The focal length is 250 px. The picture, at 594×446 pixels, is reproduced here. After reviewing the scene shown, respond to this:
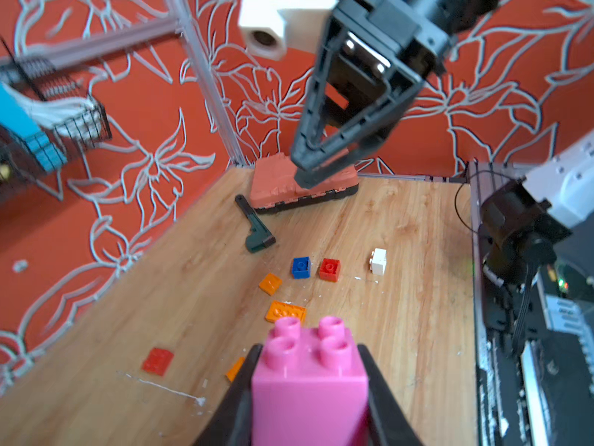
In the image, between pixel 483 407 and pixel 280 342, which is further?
pixel 483 407

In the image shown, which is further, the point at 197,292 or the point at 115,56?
the point at 115,56

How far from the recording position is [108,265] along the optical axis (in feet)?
2.05

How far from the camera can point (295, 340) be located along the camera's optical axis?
81mm

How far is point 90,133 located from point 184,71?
41.5 cm

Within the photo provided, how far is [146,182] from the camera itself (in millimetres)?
681

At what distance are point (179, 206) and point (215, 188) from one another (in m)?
0.12

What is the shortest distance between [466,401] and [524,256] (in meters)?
0.19

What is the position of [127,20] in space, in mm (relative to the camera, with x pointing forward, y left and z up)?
(582, 389, 435)

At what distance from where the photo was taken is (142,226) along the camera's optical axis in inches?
26.94

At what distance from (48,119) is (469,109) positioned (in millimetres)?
774

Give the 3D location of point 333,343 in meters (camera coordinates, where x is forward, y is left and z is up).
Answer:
(0.081, -0.012, -0.036)

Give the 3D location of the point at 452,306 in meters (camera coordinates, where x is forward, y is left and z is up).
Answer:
(0.379, -0.243, -0.121)

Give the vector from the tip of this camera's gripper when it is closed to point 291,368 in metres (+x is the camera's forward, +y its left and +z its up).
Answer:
(-0.021, 0.007, 0.008)

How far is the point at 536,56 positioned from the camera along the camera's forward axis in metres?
0.44

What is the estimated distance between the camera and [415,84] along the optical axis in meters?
0.14

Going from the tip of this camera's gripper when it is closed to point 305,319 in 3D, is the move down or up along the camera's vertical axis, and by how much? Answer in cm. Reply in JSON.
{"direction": "down", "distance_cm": 10.3}

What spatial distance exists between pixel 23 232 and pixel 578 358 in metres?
0.89

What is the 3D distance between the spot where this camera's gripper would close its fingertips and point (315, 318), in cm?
34.1

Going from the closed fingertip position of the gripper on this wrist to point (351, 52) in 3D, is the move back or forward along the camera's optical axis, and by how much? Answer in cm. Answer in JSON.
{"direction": "forward", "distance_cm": 5.6}

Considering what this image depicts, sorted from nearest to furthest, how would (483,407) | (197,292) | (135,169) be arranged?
1. (483,407)
2. (197,292)
3. (135,169)

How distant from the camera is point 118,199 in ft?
2.05

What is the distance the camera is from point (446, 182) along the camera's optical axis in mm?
599

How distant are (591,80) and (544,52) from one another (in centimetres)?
10.1

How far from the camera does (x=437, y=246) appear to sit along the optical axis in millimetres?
461

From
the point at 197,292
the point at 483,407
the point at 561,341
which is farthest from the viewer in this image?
the point at 197,292
